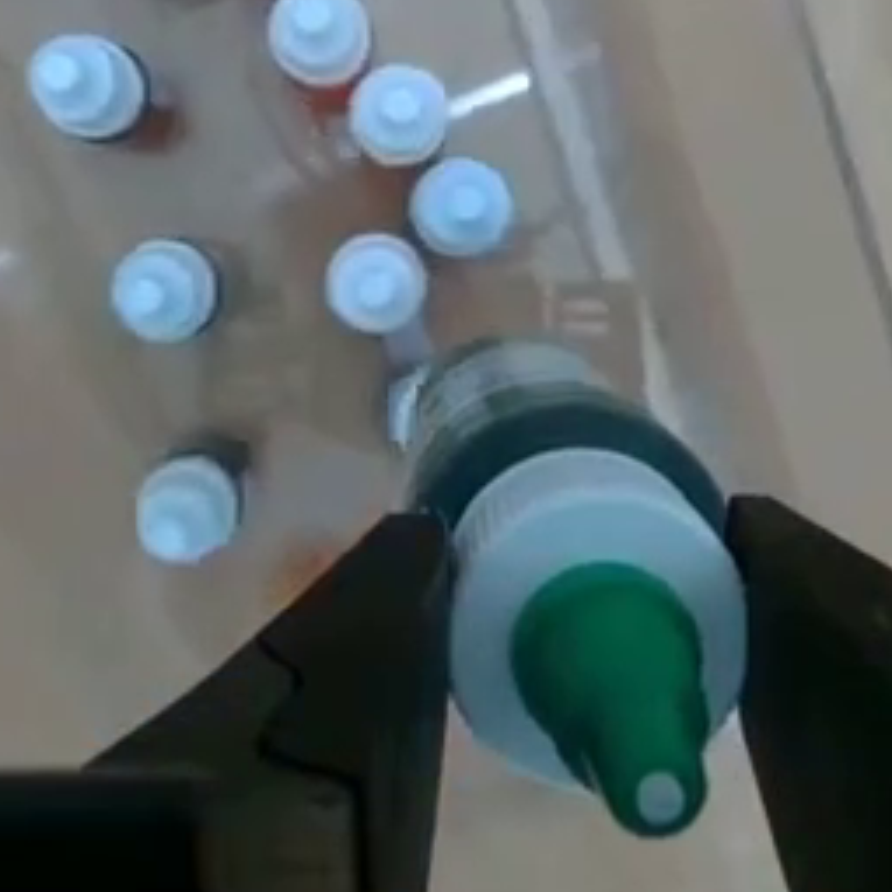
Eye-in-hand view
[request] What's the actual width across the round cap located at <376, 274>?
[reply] roughly 0.8 in
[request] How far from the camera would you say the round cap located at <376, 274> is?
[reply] 8.8 in or so.
